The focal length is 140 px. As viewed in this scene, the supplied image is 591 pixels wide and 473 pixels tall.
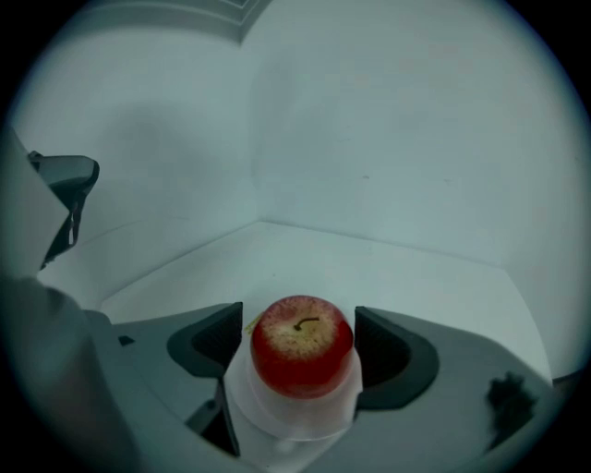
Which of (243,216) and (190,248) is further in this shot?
(243,216)

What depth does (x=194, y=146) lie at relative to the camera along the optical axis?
335 mm

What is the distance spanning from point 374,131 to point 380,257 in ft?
0.87

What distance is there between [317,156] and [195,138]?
0.39 m

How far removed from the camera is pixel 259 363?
0.06 m

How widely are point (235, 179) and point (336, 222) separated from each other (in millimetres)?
389

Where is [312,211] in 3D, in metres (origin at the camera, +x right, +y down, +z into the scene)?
(0.047, -0.071, 0.401)

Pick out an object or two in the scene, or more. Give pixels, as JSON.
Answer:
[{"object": "apple", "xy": [302, 347]}, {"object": "white plate", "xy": [294, 421]}]

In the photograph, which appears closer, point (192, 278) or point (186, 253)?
point (192, 278)

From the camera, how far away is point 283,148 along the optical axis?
379mm

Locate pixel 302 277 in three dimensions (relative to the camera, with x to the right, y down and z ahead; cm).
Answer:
(1.0, 7.4, 23.8)

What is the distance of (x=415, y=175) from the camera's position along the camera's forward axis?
0.721ft

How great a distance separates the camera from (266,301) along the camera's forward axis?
19.5 cm

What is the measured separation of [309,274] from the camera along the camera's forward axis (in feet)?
0.80

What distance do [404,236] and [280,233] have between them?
0.33 metres

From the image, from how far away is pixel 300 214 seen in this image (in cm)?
43.3

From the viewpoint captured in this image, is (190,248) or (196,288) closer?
(196,288)

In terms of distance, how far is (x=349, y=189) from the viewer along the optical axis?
0.32 meters
